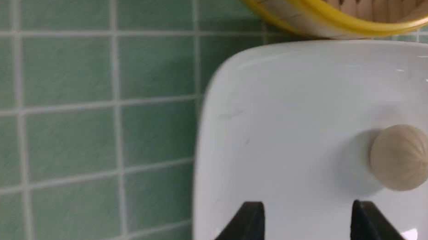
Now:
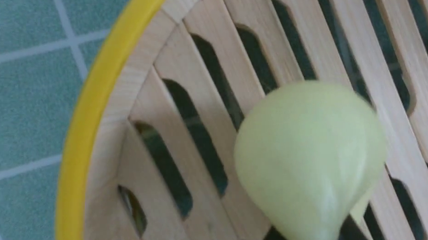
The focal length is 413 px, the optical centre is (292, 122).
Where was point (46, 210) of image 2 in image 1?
out of view
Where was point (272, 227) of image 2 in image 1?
on the gripper
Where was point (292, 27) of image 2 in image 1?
out of view
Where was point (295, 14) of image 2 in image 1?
out of view
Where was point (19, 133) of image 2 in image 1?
out of view
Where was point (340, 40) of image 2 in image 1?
out of view
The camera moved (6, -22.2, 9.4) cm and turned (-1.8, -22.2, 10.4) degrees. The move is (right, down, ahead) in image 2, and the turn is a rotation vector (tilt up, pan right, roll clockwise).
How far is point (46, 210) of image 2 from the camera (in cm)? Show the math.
In image 1: out of view, so can't triangulate
Depth by eye ≈ 15.7 cm
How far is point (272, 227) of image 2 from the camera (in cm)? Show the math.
In image 1: it moves with the camera, so can't triangulate
Depth by eye ≈ 9.8 cm
